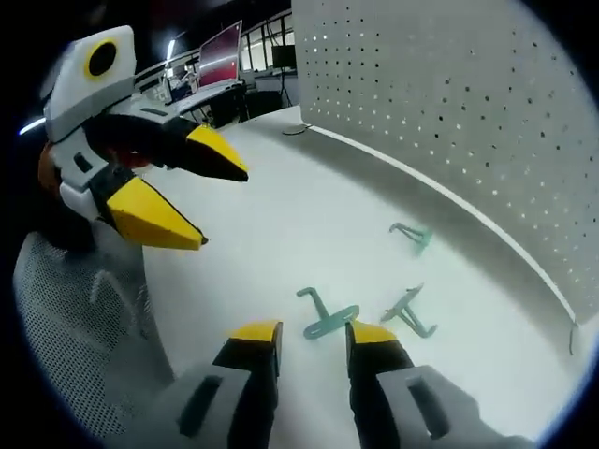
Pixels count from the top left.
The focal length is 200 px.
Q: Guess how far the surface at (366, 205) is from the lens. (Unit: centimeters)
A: 22.5 centimeters.
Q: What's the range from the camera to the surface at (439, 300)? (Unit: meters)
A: 0.141 meters.
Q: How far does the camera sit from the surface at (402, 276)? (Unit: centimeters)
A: 16.2 centimeters.
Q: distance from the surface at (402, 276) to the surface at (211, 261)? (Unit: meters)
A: 0.188 meters.
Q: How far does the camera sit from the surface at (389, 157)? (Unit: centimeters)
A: 29.3 centimeters.
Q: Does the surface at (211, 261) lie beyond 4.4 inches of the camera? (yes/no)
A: Yes.
